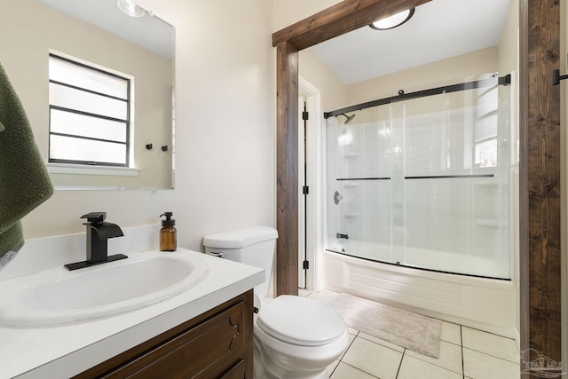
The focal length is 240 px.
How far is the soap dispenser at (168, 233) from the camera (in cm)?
103.1
